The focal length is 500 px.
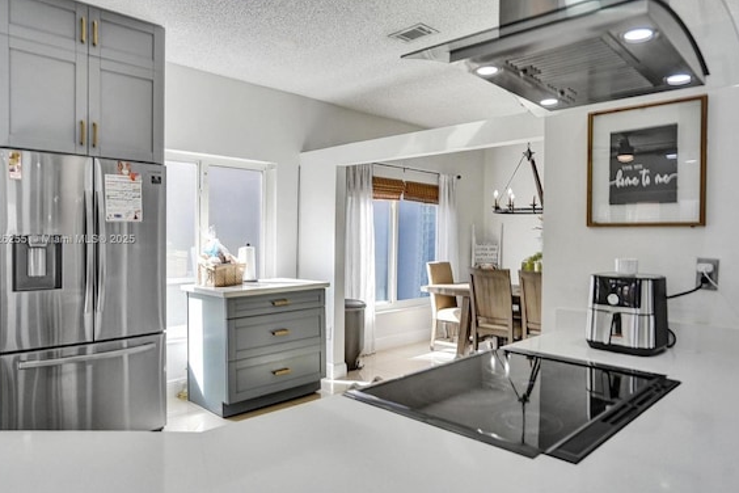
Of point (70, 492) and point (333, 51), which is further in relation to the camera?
point (333, 51)

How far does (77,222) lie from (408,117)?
3408 millimetres

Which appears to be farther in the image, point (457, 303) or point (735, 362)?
point (457, 303)

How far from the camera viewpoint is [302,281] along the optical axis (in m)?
4.06

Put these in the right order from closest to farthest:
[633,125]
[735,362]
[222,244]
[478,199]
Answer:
[735,362] < [633,125] < [222,244] < [478,199]

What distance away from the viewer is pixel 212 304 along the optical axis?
3.51 metres

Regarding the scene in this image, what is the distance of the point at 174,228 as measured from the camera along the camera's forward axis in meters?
3.90

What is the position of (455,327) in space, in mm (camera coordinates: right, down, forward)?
(989, 926, 5783)

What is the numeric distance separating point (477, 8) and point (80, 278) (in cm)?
253

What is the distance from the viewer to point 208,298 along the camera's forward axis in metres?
3.55

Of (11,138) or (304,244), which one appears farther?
(304,244)

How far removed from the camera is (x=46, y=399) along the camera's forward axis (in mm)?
2598

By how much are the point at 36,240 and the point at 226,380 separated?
144 centimetres

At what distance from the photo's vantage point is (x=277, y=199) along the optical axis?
4.40 meters

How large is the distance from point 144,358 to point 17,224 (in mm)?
971

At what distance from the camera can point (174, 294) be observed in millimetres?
3902

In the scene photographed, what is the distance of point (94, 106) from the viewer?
2789 mm

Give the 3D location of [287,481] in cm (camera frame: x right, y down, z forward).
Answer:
(-13, 37, 80)

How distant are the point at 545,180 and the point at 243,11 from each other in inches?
72.9

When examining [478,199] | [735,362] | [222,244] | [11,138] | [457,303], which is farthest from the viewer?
[478,199]

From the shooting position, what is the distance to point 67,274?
8.73ft

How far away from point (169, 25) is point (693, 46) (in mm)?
2826

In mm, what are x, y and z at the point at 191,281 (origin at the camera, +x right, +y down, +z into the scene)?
(-1375, 268, 3965)
